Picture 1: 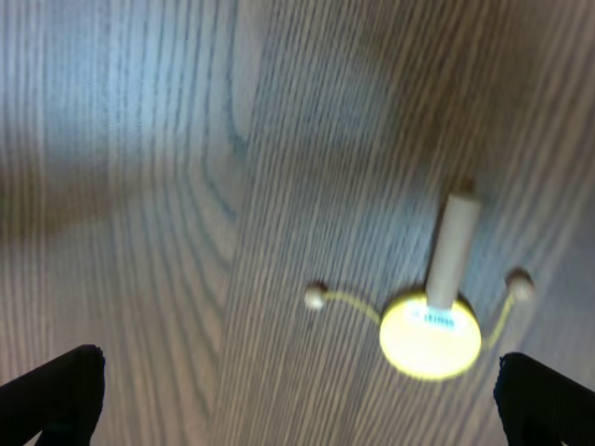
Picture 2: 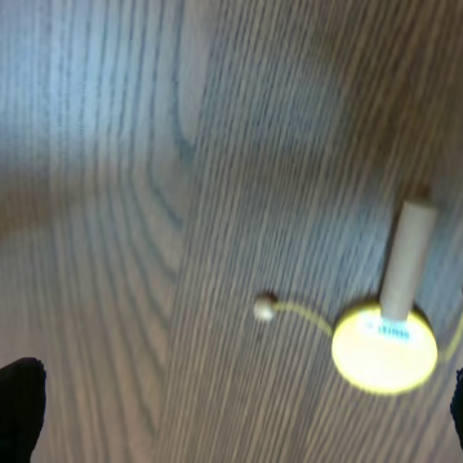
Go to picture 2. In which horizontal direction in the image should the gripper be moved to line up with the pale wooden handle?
right

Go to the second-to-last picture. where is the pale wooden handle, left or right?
right

